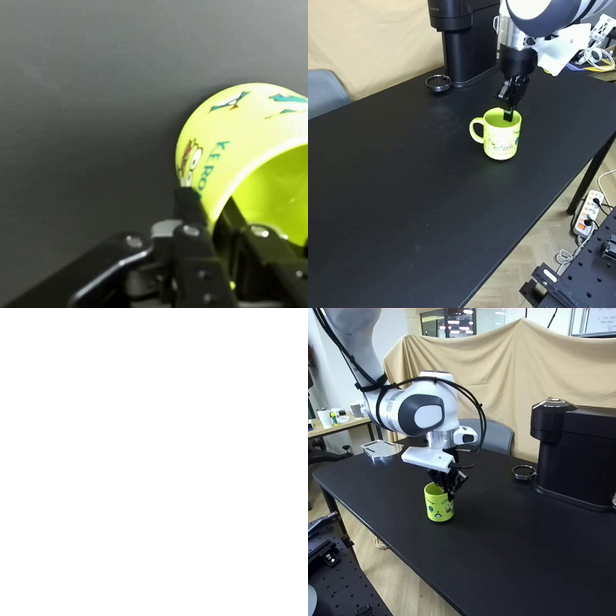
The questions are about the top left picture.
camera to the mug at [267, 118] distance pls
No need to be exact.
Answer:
Approx. 16 centimetres
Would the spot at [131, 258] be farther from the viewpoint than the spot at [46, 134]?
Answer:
No
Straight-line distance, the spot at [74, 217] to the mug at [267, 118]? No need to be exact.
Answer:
Approx. 14 centimetres
